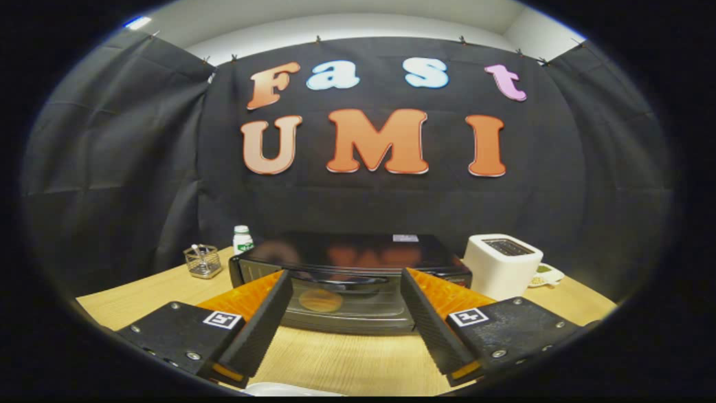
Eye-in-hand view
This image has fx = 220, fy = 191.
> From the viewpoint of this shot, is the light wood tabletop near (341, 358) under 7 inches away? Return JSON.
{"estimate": false}
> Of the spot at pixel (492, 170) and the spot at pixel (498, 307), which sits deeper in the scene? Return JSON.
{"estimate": "spot at pixel (492, 170)"}
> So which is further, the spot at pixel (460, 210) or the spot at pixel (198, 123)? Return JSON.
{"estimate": "spot at pixel (198, 123)"}
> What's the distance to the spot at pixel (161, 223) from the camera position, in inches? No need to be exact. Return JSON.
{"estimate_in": 34}
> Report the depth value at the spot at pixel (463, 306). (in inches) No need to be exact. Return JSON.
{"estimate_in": 4}
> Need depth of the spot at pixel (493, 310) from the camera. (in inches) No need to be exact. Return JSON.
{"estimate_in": 3}
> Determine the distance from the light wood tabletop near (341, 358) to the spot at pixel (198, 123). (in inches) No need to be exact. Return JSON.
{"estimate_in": 55}
